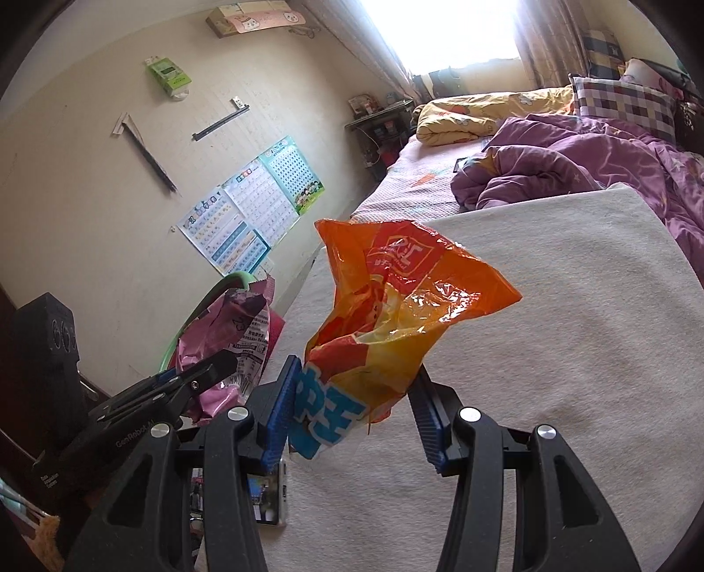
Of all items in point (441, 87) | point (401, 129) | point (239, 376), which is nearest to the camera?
point (239, 376)

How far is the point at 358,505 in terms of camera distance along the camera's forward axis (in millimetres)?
167

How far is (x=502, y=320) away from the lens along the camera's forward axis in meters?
0.219

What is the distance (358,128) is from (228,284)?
269.0 cm

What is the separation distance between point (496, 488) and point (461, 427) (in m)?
0.026

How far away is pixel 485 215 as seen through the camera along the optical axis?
0.320 metres

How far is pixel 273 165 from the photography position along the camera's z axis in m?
1.771

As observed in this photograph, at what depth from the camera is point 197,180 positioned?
52.37 inches

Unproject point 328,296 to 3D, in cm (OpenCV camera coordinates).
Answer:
(-3.3, -0.1, 36.7)

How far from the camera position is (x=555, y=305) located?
197 mm

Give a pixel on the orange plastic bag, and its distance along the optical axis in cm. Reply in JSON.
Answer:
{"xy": [387, 298], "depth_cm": 11.1}

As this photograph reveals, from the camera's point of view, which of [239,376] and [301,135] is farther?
[301,135]

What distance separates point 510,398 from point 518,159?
0.757 meters

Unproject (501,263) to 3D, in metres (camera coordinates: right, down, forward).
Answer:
(0.160, -0.036, 0.259)

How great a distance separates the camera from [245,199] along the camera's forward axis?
1619 mm

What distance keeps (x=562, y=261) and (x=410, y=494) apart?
0.852ft

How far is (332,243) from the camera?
0.455 ft
